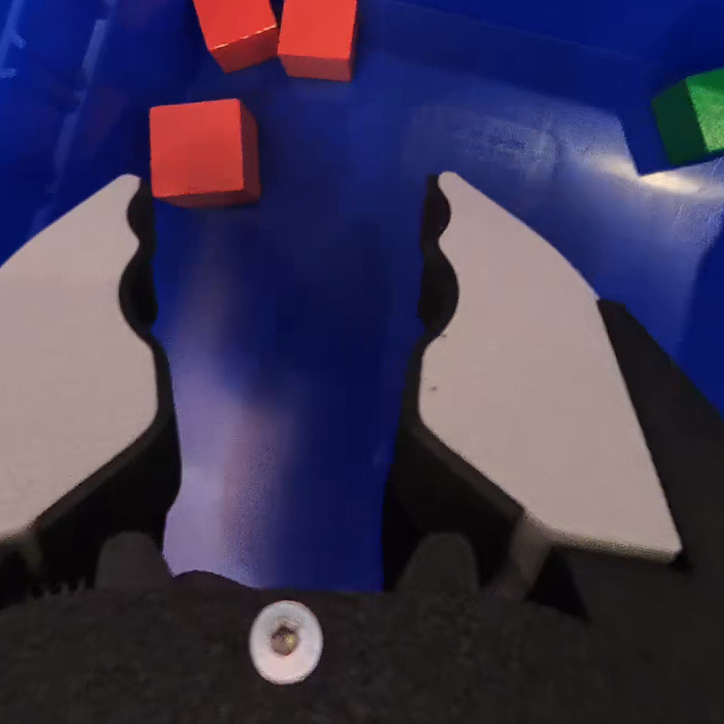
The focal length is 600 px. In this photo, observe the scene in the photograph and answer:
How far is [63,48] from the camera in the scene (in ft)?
0.371

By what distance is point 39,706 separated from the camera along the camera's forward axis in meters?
0.050

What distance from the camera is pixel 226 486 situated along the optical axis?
188 millimetres

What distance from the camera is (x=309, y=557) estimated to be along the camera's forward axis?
0.191 meters

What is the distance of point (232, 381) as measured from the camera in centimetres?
18.3

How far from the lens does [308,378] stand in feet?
0.601

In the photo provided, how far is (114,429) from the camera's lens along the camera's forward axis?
72 mm

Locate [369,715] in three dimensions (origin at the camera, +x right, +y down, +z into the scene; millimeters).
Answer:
(0, 25, 53)

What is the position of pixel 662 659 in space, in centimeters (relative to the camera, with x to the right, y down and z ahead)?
(2.4, 2.4, 6.2)

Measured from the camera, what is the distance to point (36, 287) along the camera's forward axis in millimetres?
86

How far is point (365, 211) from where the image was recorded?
17.6 centimetres
